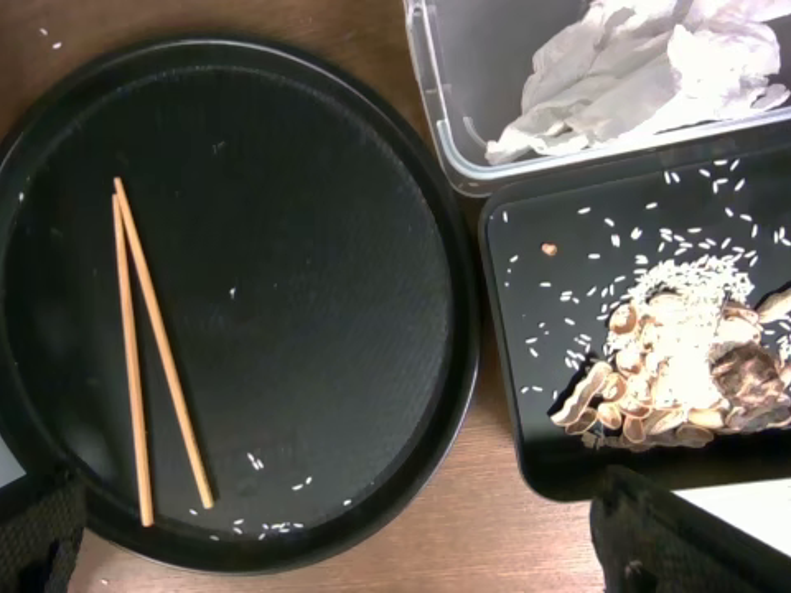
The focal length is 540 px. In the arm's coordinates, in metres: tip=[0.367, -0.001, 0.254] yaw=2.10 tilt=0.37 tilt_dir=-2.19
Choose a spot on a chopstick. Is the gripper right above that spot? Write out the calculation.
Chopstick: at (121, 195)
Spot straight below the gripper: (399, 312)
Error right in the picture ≈ -0.194 m
Error up in the picture ≈ 0.079 m
Picture right, in the arm's axes = (cos(yaw), sin(yaw)) = (cos(2.10), sin(2.10)) = (-0.505, 0.863)
Picture up, in the arm's axes = (-sin(yaw), cos(yaw)) = (-0.863, -0.505)
Move = error right * picture right + error up * picture up = -0.194 * (-0.505, 0.863) + 0.079 * (-0.863, -0.505) = (0.030, -0.207) m
New position = tip + move = (0.367, -0.001) + (0.030, -0.207) = (0.397, -0.208) m
Distance to move = sqrt(0.030^2 + (-0.207)^2) = 0.209 m
Lined up (within 0.02 m)? 0.209 >= 0.02, so no
